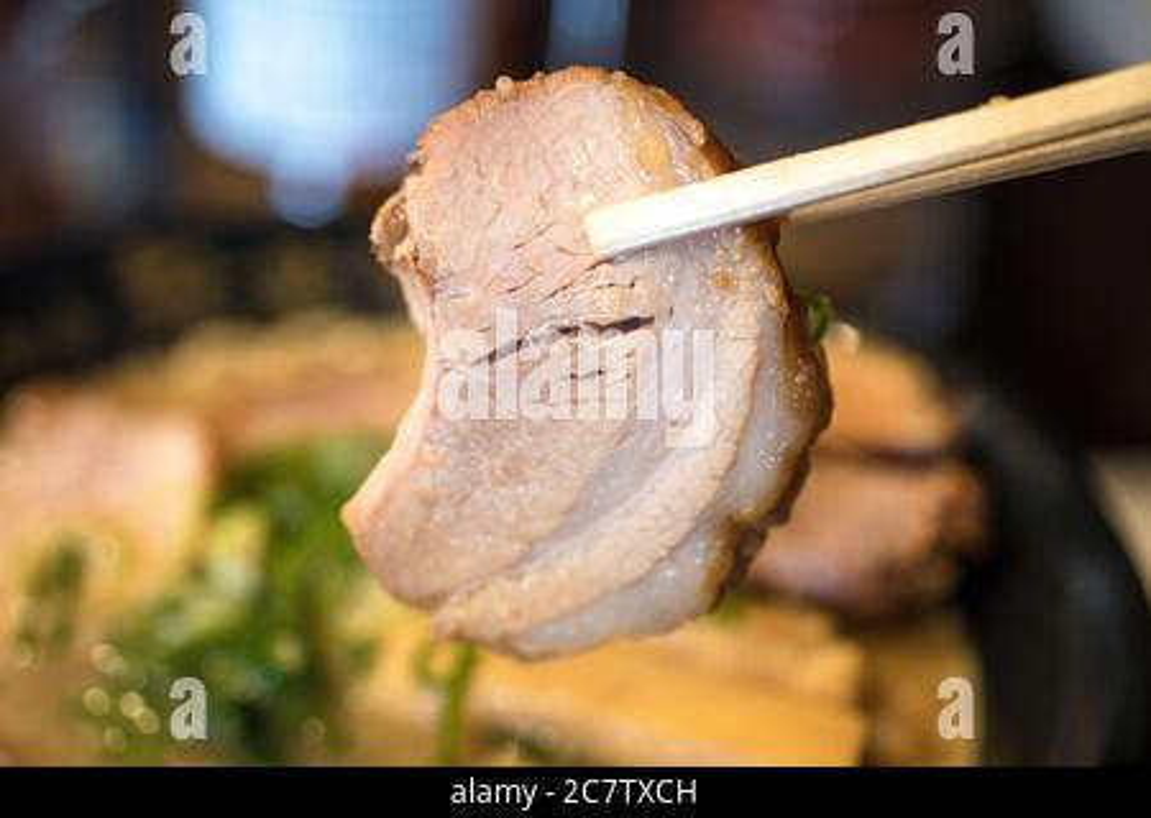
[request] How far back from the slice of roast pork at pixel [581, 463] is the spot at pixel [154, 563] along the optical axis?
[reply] 10.7 centimeters
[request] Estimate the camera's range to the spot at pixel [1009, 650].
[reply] 36.0 centimeters
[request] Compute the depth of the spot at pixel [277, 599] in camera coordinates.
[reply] 35.9 centimeters
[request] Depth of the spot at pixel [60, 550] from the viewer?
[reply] 36.7 centimeters
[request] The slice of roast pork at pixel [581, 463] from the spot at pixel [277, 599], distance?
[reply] 11.8 centimeters
